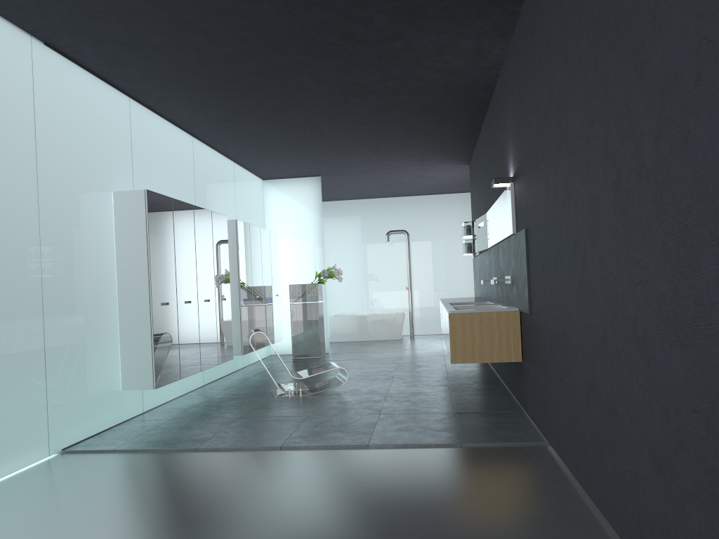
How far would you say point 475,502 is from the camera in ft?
13.0

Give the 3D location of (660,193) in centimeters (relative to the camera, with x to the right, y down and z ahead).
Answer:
(119, -36, 247)

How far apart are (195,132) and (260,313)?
137 inches

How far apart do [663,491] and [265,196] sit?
11.6 m

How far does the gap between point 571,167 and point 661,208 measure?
5.04 ft

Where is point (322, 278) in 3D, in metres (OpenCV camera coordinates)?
(-0.74, -0.08, 12.48)

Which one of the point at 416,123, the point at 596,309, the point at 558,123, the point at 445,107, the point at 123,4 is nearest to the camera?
the point at 596,309

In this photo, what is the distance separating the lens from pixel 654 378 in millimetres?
2640

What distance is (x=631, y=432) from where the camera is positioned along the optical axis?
2.98m

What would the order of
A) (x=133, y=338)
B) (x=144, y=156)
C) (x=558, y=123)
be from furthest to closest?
1. (x=144, y=156)
2. (x=133, y=338)
3. (x=558, y=123)

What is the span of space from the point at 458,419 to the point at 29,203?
4.50 metres

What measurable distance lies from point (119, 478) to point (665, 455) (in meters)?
3.96

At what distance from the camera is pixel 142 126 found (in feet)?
25.4

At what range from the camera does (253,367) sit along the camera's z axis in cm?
1140

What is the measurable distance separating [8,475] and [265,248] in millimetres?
7131

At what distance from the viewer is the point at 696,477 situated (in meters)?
2.25

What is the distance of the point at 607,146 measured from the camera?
10.3 feet

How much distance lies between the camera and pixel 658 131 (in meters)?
2.46

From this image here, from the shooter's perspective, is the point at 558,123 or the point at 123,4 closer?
the point at 558,123

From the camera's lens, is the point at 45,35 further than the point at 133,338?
No

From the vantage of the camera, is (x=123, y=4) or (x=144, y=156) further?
(x=144, y=156)

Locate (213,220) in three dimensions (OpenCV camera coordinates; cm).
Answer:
(-211, -91, 900)

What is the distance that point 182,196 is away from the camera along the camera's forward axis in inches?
350
